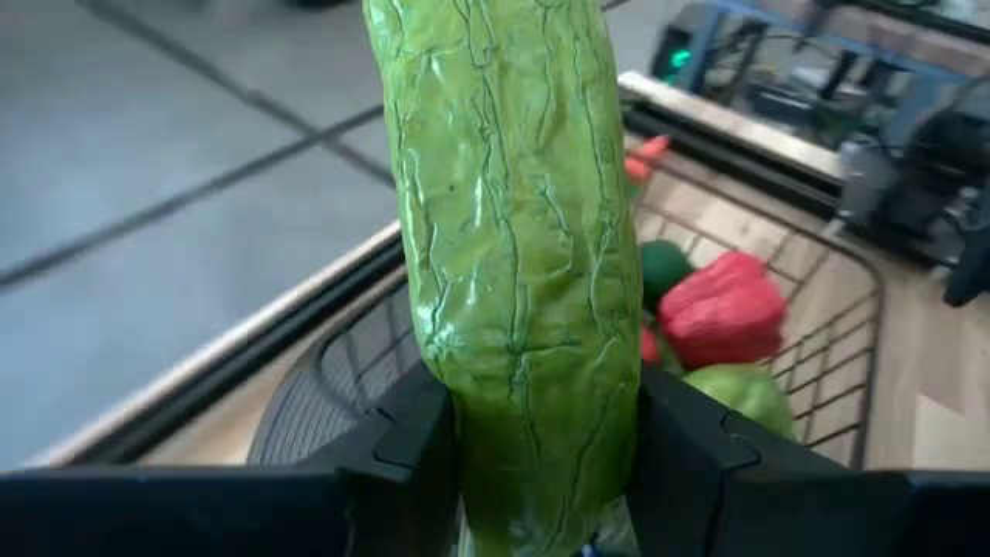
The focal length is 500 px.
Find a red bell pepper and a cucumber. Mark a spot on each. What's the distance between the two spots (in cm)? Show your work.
Red bell pepper: pixel (723, 310), depth ≈ 30.8 cm
Cucumber: pixel (497, 67), depth ≈ 7.9 cm
Offset across the image ≈ 14.8 cm
Depth offset = 30.8 - 7.9 = 22.9 cm
Distance = √(offset across the image² + depth offset²) = √(14.8² + 22.9²) = 27.3 cm
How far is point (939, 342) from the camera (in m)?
0.453
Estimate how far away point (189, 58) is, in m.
2.303
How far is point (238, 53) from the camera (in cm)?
239.2
